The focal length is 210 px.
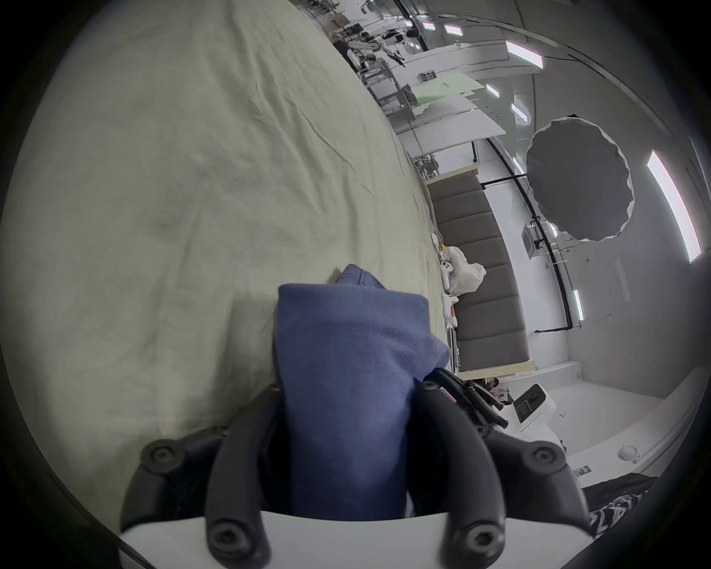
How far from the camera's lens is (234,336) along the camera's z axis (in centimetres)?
7.7

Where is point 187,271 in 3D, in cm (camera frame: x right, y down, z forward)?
(-6.2, -0.5, 6.1)

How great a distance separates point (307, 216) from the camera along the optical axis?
0.133 metres

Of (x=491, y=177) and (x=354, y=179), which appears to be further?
(x=491, y=177)

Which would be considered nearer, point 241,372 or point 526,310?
point 241,372

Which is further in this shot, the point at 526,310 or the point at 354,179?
the point at 526,310

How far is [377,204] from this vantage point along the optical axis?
273 millimetres

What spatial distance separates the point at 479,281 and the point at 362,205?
2.664 feet

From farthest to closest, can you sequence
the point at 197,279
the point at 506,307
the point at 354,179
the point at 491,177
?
the point at 491,177 > the point at 506,307 > the point at 354,179 > the point at 197,279

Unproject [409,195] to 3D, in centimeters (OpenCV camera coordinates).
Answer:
(15.5, -26.4, 56.7)

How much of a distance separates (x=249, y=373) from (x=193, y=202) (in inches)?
3.02

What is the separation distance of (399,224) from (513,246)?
704.8 centimetres

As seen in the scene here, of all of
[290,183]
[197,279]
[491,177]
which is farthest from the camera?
[491,177]

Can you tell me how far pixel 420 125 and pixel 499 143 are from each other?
5837 mm

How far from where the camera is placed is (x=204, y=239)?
69mm

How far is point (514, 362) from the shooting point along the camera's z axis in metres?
0.734

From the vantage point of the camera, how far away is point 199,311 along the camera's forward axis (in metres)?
0.063

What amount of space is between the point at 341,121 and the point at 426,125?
347.0 centimetres

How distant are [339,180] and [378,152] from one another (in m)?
0.273

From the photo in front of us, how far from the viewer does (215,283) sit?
0.071m

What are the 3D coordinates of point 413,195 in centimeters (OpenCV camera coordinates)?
(18.8, -29.7, 63.8)

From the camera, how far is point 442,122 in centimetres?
241.6

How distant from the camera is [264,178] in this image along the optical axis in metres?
0.102
